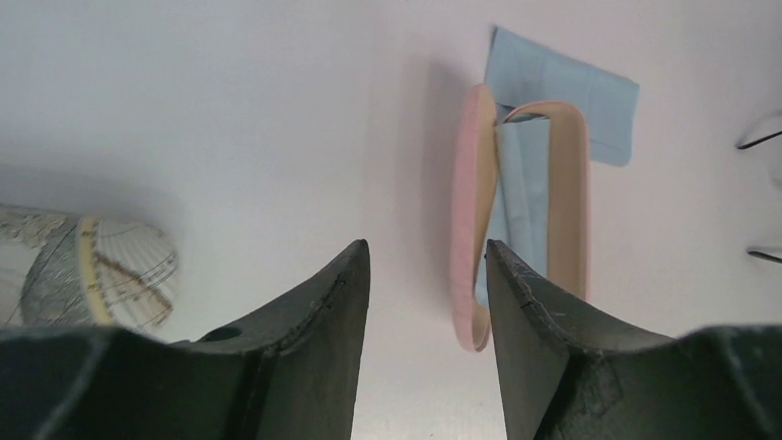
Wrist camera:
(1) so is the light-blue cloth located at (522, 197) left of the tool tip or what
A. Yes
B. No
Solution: B
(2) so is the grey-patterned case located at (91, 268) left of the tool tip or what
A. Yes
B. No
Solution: A
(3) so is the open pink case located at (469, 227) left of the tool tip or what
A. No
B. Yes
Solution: A
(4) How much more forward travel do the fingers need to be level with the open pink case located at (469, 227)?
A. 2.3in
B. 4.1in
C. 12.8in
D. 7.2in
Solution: A
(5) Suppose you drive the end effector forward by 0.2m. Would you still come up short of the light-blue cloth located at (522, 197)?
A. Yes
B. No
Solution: B
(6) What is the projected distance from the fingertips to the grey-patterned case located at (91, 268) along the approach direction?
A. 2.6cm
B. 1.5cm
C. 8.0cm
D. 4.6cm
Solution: B
